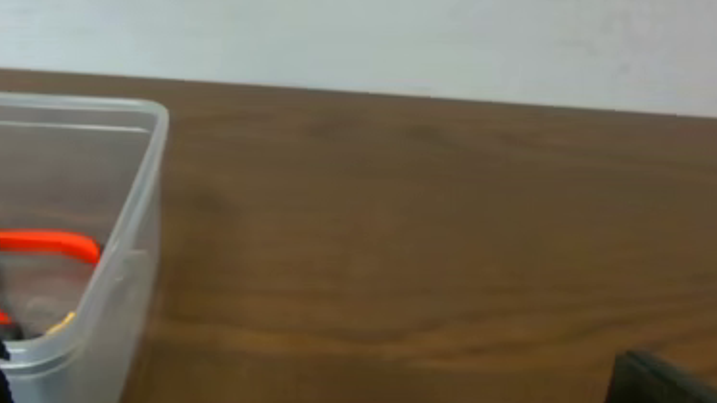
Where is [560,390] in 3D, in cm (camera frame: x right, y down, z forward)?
(10.2, 9.6, 33.2)

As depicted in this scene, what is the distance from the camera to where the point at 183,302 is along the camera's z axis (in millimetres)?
351

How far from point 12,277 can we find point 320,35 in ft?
1.115

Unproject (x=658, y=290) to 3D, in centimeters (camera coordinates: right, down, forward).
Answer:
(18.7, 5.6, 41.2)

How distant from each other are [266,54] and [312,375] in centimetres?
34.8

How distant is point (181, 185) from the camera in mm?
450

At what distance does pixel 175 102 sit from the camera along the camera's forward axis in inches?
22.11

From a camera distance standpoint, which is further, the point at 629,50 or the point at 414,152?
the point at 629,50

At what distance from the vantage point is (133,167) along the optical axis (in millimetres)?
332

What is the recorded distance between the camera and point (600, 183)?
20.48 inches

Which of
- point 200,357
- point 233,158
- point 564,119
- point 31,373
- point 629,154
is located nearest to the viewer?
point 31,373

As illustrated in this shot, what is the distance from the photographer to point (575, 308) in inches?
15.27

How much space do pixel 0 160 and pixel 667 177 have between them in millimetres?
502

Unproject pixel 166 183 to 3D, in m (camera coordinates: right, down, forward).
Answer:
(-0.142, -0.014, 0.450)

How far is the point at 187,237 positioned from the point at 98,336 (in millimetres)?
172

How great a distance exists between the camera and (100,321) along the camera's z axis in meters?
0.225

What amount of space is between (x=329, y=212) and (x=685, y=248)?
249 millimetres

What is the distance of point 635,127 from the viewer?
0.616 m

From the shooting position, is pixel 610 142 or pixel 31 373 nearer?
pixel 31 373

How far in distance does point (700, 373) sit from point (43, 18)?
0.575 meters

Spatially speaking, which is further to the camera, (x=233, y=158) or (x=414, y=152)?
(x=414, y=152)

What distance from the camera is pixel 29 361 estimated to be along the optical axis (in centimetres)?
18.8

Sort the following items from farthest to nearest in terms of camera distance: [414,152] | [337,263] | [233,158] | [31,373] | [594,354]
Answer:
1. [414,152]
2. [233,158]
3. [337,263]
4. [594,354]
5. [31,373]
